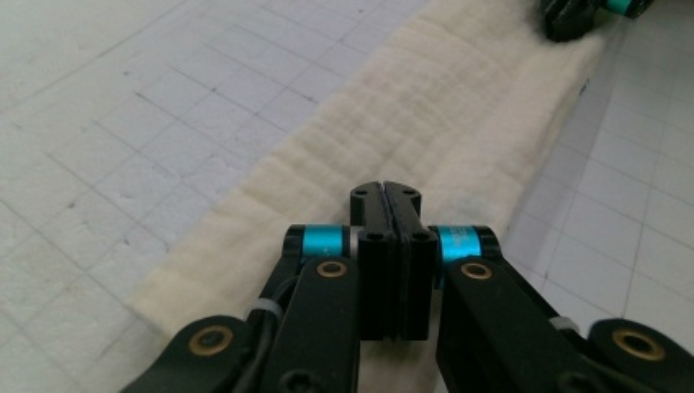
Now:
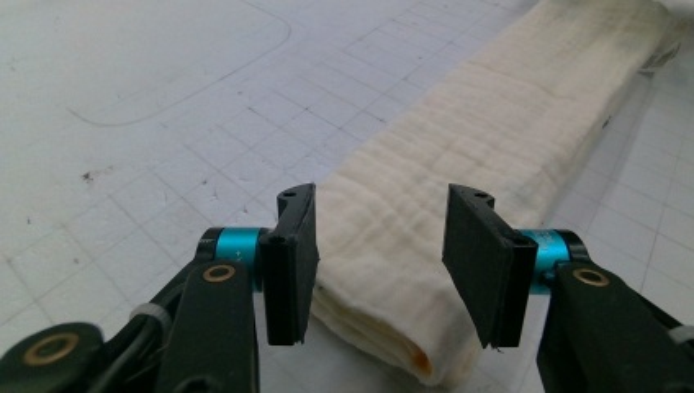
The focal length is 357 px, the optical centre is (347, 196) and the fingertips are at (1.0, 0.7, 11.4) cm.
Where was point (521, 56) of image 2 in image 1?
[487, 15]
